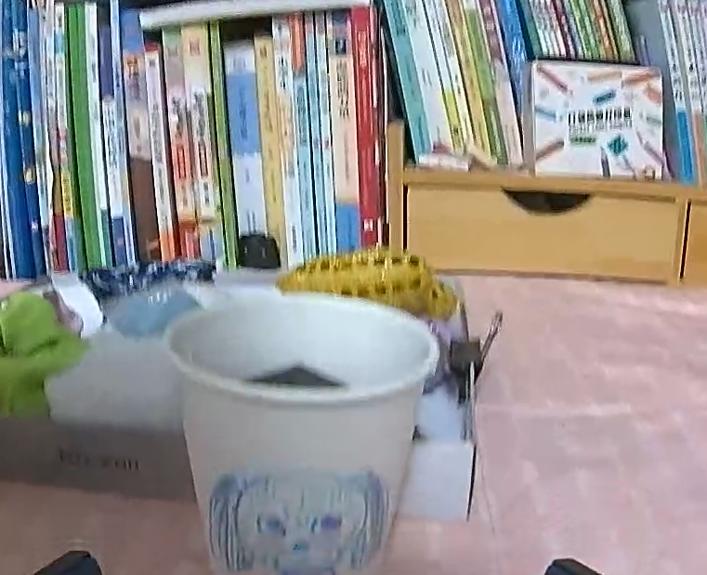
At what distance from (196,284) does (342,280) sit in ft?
0.269

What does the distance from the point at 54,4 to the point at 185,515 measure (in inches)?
19.54

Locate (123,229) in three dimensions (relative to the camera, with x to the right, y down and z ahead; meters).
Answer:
(-0.213, -0.058, 0.621)

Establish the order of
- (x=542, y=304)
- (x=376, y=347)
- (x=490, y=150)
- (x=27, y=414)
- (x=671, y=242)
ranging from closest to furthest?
(x=376, y=347) < (x=27, y=414) < (x=542, y=304) < (x=671, y=242) < (x=490, y=150)

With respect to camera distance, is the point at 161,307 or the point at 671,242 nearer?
the point at 161,307

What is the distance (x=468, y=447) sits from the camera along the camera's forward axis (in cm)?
24.0

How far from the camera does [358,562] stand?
0.186 metres

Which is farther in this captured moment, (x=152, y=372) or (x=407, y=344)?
(x=152, y=372)

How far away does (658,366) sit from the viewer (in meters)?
0.389

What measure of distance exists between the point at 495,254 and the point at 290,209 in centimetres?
18.9

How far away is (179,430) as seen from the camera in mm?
249

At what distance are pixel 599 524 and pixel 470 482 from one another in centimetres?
5.6

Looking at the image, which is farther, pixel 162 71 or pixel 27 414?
pixel 162 71

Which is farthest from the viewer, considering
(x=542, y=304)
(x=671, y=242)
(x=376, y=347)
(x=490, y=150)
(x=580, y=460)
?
(x=490, y=150)

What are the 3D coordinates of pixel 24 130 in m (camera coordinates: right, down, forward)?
(-0.294, -0.152, 0.571)

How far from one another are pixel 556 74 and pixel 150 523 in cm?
47.2

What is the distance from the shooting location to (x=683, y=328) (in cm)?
45.0

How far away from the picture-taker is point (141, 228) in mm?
623

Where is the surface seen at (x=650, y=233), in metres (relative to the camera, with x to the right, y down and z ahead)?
(0.252, -0.052, 0.554)

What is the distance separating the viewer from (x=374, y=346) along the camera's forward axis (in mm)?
214

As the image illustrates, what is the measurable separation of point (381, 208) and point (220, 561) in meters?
0.429

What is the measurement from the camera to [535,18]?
1.940ft

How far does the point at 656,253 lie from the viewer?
0.557m
